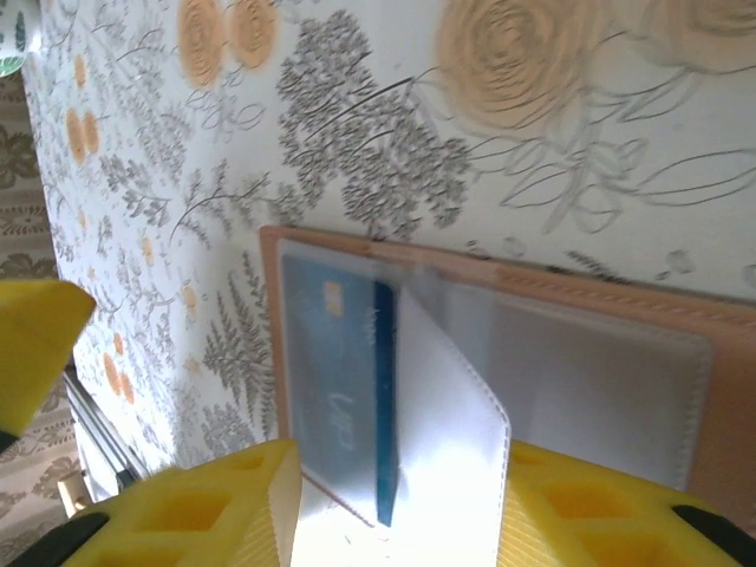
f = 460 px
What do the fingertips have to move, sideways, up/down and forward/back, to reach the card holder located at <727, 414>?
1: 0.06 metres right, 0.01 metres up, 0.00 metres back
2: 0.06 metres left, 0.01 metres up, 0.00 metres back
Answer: 1: 0.06 metres right, 0.01 metres up, 0.00 metres back
